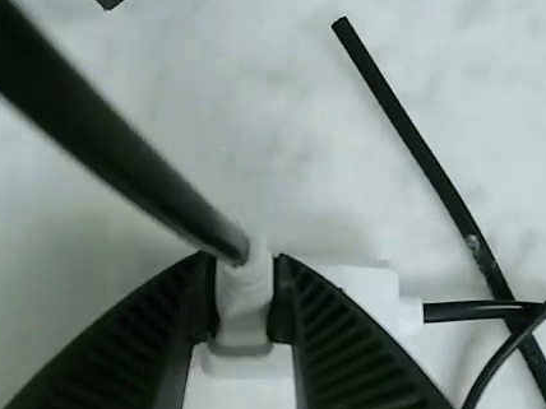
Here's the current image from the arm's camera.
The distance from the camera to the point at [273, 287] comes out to 12.8cm.
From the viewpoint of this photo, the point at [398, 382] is 9.3cm away.
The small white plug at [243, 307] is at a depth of 12.6cm.
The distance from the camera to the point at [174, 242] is 15.0cm.
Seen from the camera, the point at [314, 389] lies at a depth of 9.3cm.
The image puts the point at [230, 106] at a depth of 15.7cm.
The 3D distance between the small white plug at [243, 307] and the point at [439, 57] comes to 9.3cm.
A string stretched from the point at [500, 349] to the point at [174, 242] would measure 8.9cm.
